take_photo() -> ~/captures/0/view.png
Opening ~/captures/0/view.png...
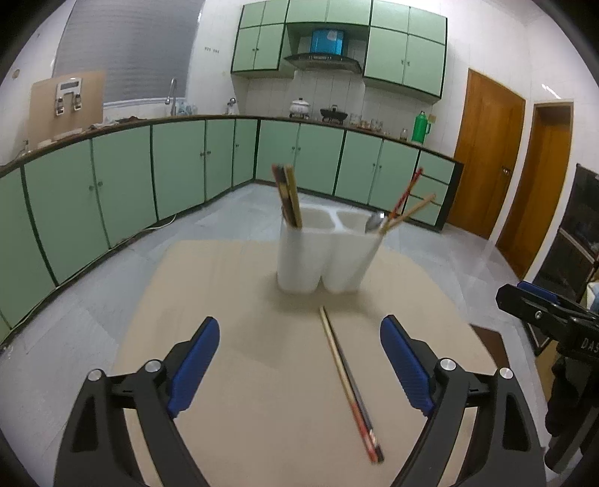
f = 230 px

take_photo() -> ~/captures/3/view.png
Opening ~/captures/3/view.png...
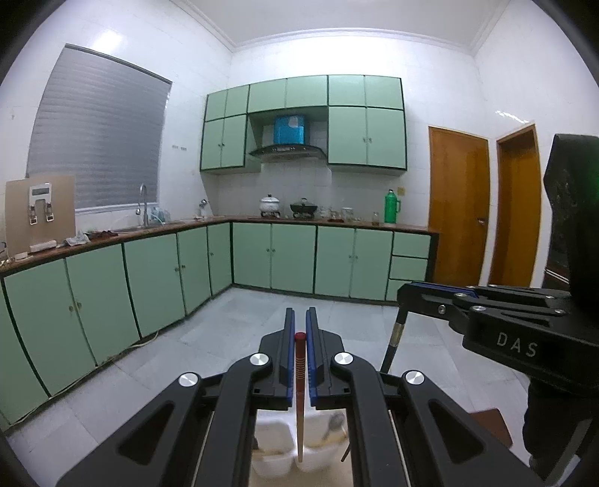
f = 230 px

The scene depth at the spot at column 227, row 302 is 214 cm.
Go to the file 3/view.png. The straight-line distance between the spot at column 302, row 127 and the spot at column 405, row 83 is 148 cm.
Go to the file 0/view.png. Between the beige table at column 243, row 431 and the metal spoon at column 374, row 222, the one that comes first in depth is the beige table.
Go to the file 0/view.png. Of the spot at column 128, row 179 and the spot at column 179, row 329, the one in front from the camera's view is the spot at column 179, row 329.
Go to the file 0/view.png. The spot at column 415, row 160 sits 181 cm from the camera.
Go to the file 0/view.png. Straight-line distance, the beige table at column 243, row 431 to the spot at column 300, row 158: 235 cm.
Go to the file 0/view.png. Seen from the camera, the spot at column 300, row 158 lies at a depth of 222 cm.
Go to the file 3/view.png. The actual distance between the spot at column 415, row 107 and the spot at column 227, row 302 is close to 306 cm.
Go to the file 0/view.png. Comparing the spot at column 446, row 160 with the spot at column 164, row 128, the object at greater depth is the spot at column 446, row 160.
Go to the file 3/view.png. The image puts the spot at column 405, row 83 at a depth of 202 cm.
